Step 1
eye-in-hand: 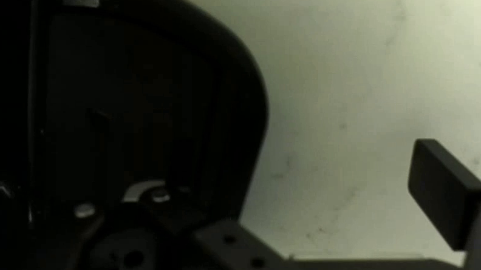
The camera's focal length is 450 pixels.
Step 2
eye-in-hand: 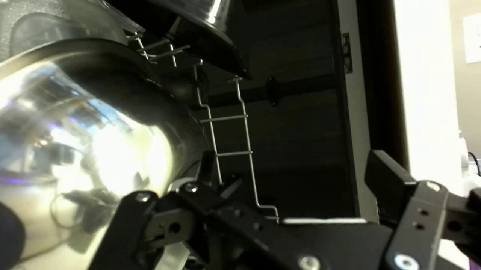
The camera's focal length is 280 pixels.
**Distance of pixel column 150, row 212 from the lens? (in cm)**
Depth: 9.9 centimetres.

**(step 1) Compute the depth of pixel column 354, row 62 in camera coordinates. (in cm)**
It's about 17.9 centimetres away.

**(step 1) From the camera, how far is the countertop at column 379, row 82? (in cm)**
I'd say 17.9 centimetres.

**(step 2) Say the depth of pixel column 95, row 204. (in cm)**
Maybe 19.3 centimetres.

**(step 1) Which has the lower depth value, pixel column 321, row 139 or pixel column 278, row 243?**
Pretty sure it's pixel column 321, row 139.

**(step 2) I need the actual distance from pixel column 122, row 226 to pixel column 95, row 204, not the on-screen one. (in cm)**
About 12.1 centimetres.

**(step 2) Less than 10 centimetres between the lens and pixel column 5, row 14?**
No.

